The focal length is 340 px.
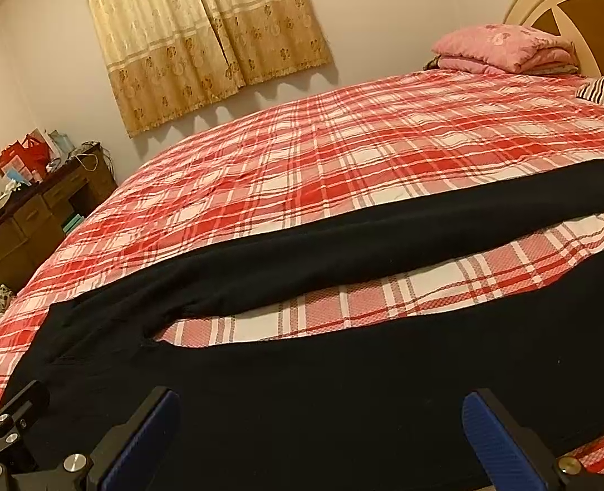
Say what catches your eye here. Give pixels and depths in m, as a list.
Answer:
- folded pink blanket (501,46): 0.930 m
- pants (344,397): 0.206 m

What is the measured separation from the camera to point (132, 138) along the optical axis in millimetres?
2285

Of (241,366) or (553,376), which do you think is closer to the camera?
(553,376)

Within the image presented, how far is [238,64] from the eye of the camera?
2.014m

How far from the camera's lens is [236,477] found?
0.601 ft

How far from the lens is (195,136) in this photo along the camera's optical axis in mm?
1444

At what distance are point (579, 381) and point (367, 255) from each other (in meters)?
0.206

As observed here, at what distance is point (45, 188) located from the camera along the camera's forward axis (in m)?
1.668

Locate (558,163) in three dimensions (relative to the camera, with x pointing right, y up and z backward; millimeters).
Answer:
(351, 129, -370)

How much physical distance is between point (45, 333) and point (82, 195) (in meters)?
2.168

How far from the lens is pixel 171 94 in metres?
2.089

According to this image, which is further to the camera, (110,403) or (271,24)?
(271,24)

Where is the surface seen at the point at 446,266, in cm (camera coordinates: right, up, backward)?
(12.5, -1.6, -27.9)

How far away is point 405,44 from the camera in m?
1.959

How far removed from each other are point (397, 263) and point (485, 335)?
0.357ft

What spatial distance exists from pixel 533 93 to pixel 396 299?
32.21 inches

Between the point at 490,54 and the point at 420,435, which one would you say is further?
the point at 490,54

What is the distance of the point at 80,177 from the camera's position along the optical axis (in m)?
2.012
